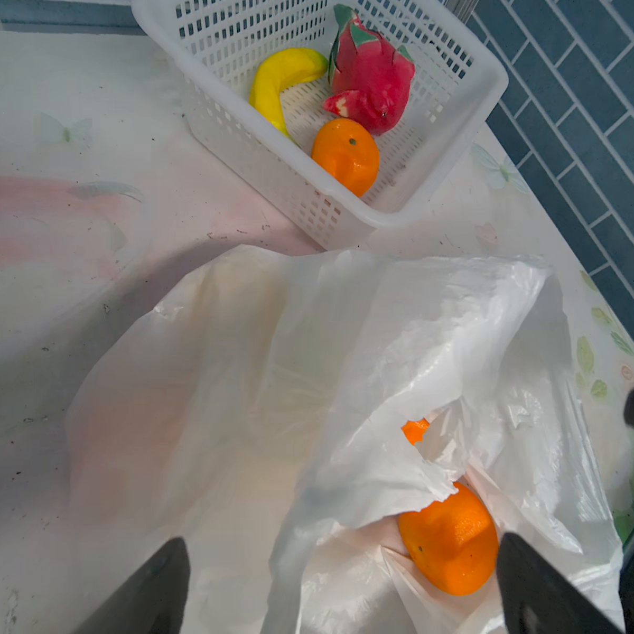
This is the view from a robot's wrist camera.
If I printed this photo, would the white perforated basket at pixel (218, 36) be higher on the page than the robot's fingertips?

yes

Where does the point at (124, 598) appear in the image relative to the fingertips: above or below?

below

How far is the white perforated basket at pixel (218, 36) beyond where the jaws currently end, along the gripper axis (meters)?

0.360 m

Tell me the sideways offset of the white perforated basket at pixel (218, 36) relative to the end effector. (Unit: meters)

0.118 m to the left

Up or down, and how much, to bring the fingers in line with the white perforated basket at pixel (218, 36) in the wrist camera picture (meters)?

0.177 m up

